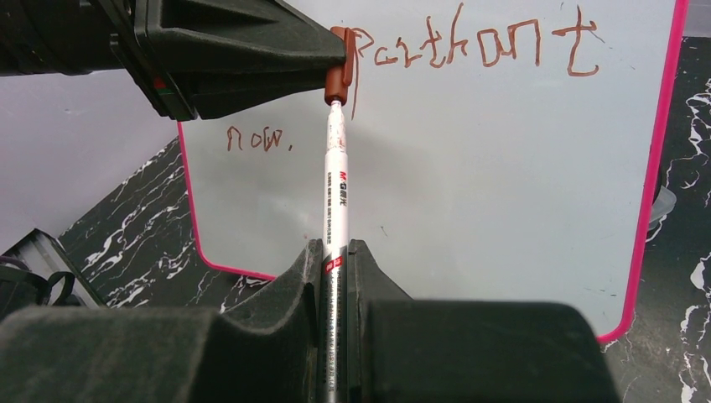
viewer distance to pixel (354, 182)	31.6 cm
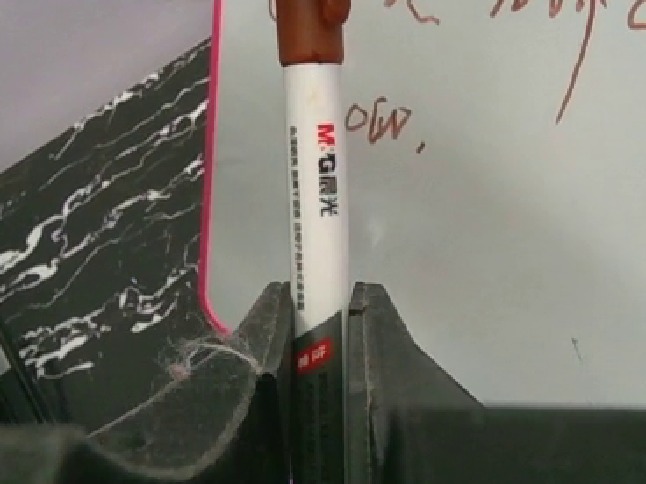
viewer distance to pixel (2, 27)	69.0 cm
